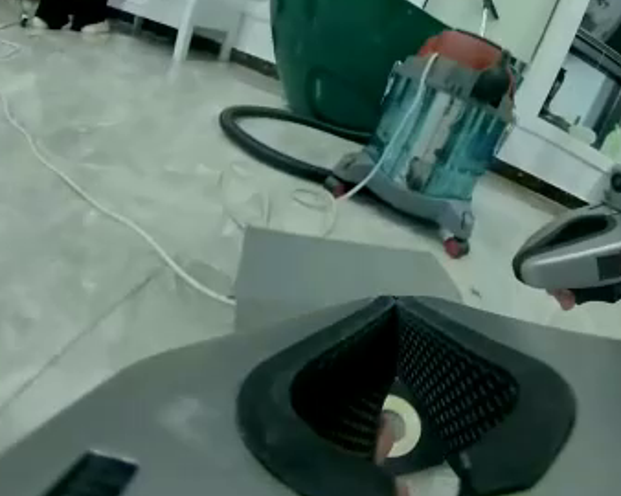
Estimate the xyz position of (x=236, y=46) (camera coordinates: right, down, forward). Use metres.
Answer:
(-0.555, -1.230, 1.512)

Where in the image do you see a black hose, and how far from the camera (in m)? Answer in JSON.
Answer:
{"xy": [274, 155], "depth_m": 0.633}

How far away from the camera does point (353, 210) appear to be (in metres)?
0.605

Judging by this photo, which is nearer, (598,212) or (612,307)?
(598,212)

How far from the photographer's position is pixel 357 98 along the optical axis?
90.6 centimetres

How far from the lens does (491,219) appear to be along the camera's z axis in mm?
796

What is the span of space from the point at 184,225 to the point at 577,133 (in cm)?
198.1

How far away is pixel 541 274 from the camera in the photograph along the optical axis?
0.526 feet

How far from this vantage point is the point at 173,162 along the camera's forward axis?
1.776ft

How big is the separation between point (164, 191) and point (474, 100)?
0.580 metres

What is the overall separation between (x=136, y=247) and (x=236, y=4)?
1695mm

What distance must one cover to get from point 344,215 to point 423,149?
0.703 feet

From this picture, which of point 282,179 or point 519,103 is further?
point 519,103

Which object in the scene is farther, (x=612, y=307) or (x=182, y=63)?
(x=182, y=63)

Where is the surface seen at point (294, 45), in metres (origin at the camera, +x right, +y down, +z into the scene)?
(-0.095, -0.706, 0.835)

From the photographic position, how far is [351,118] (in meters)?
0.972

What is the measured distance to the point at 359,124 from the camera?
3.225 feet

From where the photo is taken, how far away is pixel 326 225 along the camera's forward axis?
535 mm
